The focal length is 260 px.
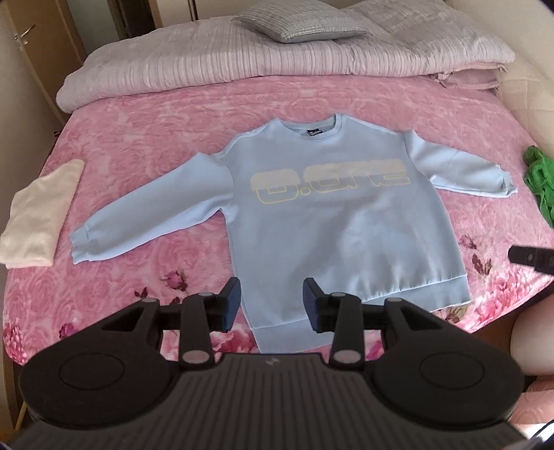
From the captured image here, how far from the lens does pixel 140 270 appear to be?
1.462 ft

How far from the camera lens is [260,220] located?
0.496 metres

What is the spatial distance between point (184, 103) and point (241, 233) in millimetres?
527

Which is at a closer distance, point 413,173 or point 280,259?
point 280,259

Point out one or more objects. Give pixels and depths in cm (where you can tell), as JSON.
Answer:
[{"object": "light blue sweatshirt", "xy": [332, 215], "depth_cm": 49.7}, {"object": "ridged pale quilt", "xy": [242, 65], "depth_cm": 73.9}, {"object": "folded white garment", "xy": [35, 221]}, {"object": "grey cushion", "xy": [297, 23], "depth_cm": 71.8}, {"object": "pink floral blanket", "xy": [138, 131], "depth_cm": 68.2}]

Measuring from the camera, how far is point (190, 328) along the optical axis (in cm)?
7.3

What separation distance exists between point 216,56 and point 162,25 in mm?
1527

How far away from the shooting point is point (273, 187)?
54.5 cm

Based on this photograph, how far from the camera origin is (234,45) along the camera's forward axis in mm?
746

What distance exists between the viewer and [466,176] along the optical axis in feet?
1.825

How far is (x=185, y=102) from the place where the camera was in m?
0.741

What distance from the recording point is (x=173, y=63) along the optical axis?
0.715 meters

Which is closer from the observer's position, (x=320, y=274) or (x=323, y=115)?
(x=320, y=274)

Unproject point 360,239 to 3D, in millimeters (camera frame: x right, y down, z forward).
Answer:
(163, 34, 460)

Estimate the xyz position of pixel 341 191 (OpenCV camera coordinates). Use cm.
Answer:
(14.6, -6.2, 53.5)

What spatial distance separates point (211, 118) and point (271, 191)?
33.0 centimetres
